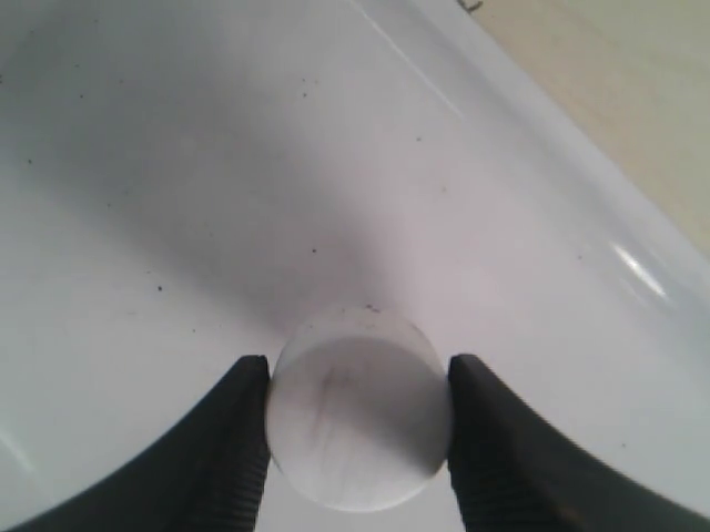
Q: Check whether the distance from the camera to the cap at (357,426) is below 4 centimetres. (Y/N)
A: N
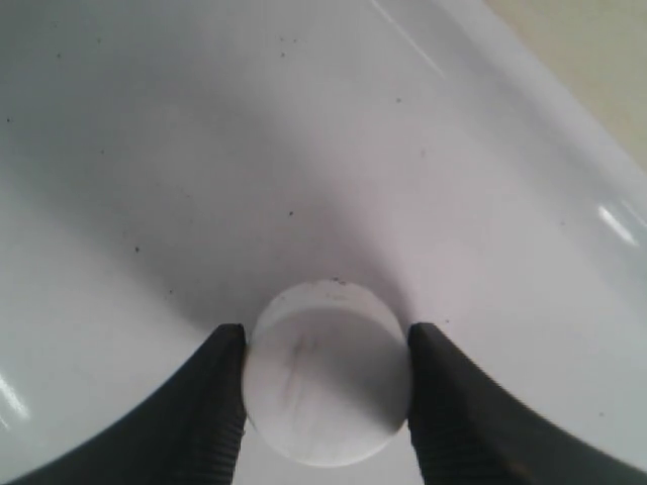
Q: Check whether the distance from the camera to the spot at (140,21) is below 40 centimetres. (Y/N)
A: Y
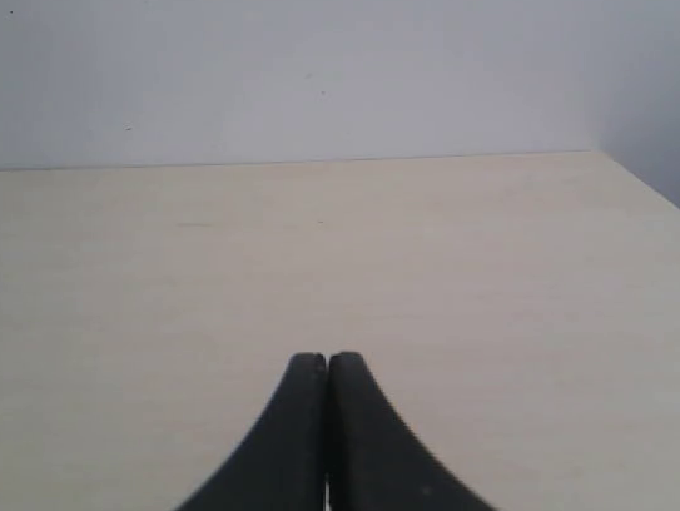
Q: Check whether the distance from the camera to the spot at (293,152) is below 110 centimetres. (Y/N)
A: Y
